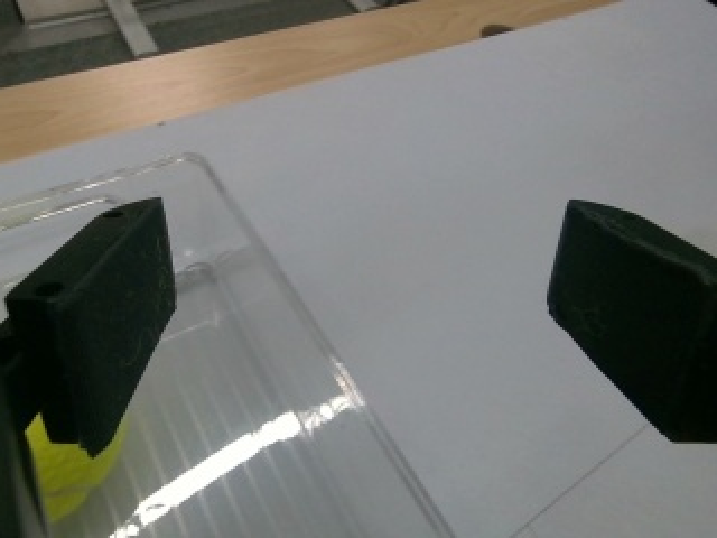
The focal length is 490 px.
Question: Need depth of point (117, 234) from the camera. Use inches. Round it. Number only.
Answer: 3

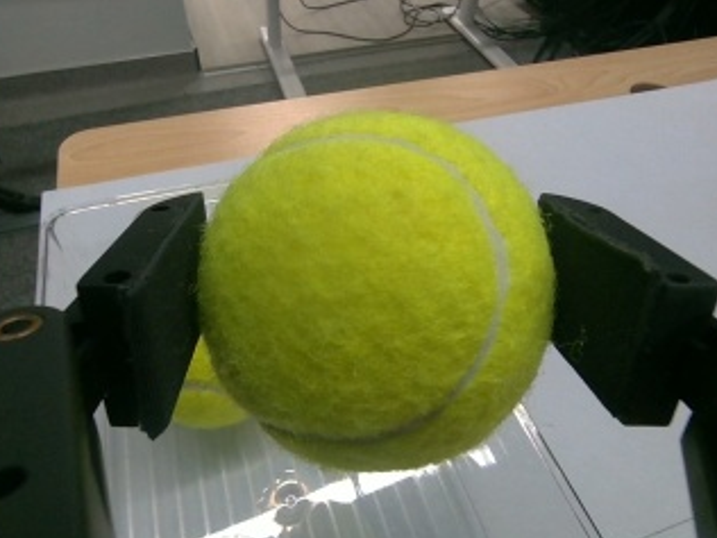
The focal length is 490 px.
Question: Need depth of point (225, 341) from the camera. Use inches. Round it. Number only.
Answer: 4

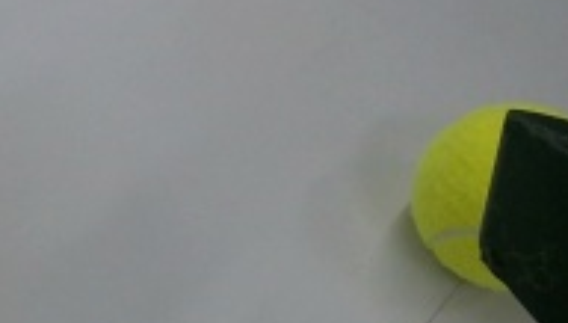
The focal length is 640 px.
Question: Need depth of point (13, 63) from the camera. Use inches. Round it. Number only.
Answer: 11

